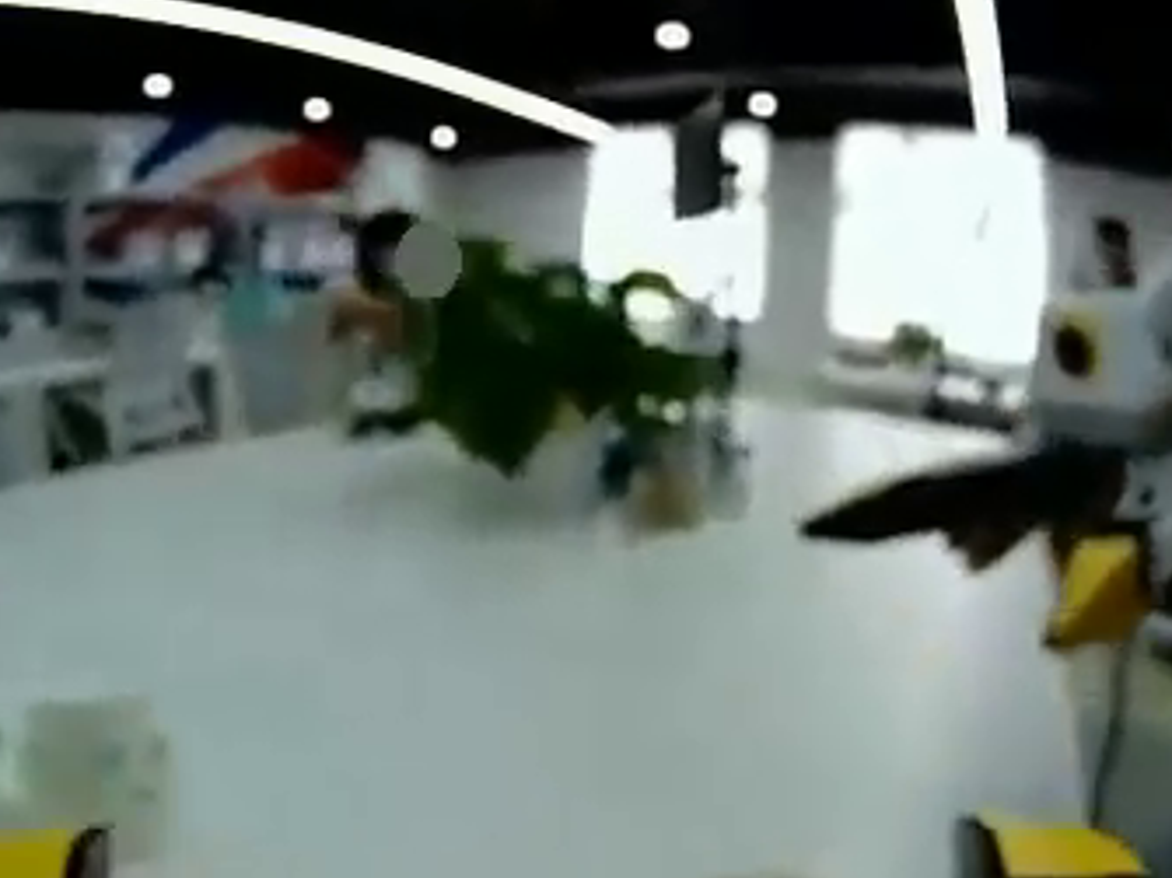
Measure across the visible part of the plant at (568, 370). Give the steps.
Real size ~ 31.2 cm
Endpoints: (412, 339), (693, 396)
Size in pixels = sqrt((693 - 412)**2 + (396 - 339)**2) = 287 px
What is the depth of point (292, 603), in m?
0.579
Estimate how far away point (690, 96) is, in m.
5.116
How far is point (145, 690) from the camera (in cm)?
43.1
